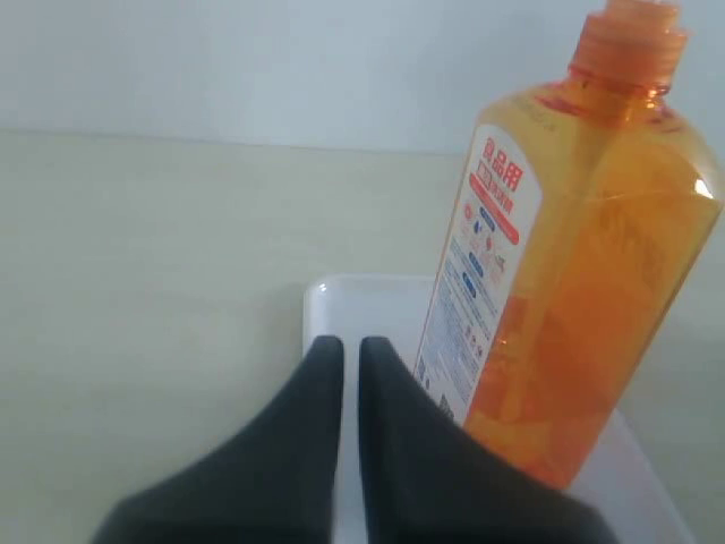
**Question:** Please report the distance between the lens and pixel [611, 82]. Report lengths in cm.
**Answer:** 19.8

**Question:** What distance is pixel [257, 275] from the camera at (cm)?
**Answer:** 45.5

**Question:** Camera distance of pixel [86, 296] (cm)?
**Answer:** 41.5

